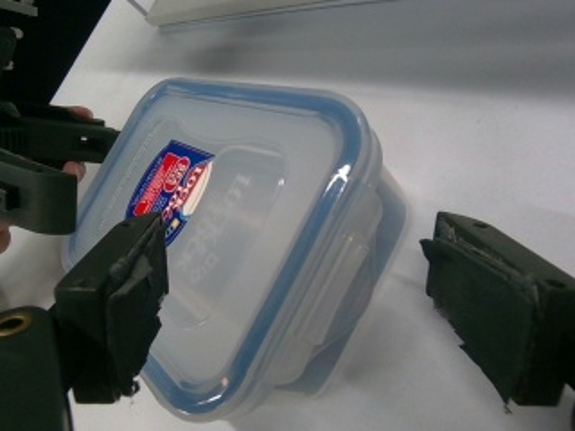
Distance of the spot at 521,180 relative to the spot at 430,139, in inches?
The distance is about 1.3 inches.
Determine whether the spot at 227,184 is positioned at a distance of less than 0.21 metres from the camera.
Yes.
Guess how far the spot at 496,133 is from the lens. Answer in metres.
Approximately 0.127 metres.
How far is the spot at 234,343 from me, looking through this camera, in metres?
Estimated at 0.093 metres.
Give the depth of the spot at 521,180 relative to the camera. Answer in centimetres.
It's roughly 11.8 centimetres from the lens.
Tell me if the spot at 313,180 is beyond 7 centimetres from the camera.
Yes.
